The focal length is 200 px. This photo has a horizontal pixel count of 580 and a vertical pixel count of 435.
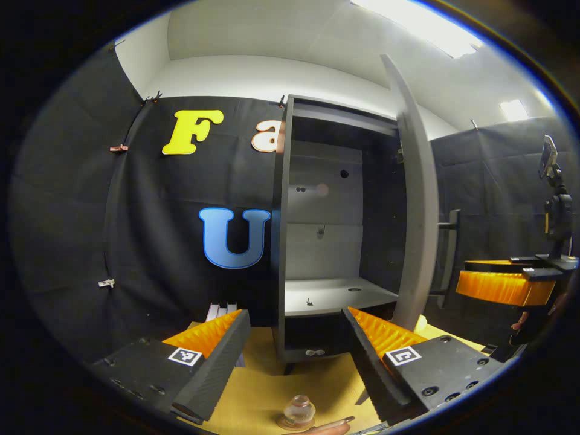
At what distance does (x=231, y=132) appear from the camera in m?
0.851

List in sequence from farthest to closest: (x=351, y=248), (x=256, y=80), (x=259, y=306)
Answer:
1. (x=256, y=80)
2. (x=259, y=306)
3. (x=351, y=248)

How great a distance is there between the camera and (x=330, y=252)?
2.338 feet

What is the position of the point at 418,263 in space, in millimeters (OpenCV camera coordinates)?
(336, 136, 410)

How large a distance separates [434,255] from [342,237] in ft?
1.262

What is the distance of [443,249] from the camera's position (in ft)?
3.127

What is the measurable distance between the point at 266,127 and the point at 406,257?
0.918 metres

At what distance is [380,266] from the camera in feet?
1.963

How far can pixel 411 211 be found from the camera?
45.6cm

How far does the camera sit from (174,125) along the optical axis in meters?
0.758

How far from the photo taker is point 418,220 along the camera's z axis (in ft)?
1.397

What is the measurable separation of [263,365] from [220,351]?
2.205 feet

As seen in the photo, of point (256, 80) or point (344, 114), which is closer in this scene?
point (344, 114)

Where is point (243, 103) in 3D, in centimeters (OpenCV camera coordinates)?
(-26.6, -72.5, 88.7)

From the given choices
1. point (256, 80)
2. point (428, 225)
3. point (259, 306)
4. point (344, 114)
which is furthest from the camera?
point (256, 80)

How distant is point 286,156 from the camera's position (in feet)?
1.367

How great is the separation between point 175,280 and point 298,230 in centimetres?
62.1

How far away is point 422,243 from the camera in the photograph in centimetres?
40.9

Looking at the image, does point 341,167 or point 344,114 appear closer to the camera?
point 344,114

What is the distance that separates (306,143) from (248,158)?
299mm

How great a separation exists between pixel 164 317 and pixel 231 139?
1.076 m

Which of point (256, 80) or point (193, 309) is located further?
point (256, 80)

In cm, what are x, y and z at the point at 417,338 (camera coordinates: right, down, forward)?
(7.7, 8.3, 7.6)
